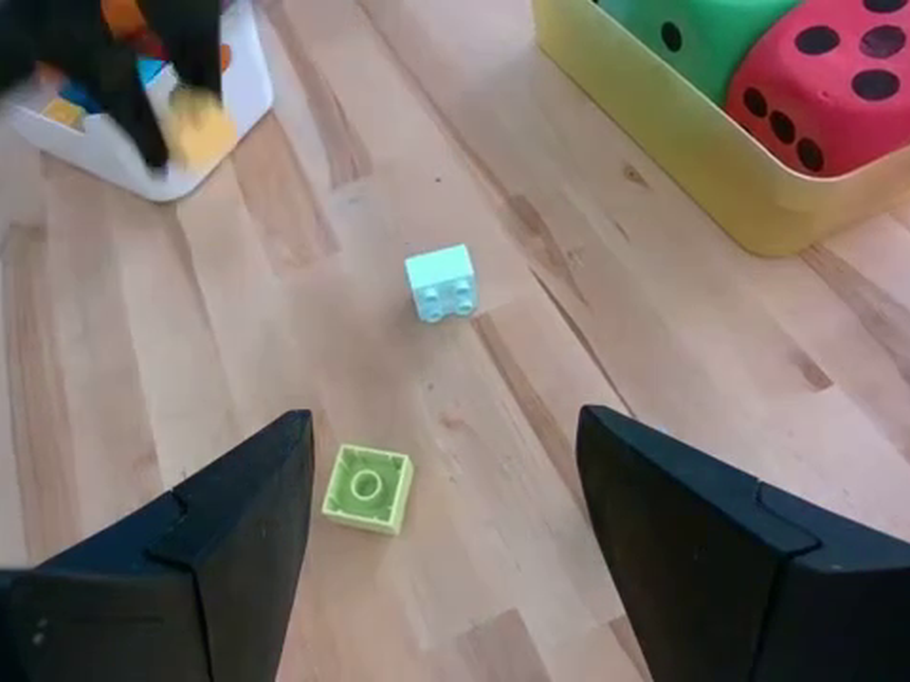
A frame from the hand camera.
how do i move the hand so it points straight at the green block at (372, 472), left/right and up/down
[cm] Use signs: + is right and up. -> [-2.3, -9.6]
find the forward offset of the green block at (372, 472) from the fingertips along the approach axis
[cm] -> 13.8
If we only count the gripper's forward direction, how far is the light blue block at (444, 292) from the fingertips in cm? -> 20.4
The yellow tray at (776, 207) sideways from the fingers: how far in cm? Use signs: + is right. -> +16.2
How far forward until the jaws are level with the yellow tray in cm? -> 18.9
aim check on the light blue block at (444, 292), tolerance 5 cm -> yes
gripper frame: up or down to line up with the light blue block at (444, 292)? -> down
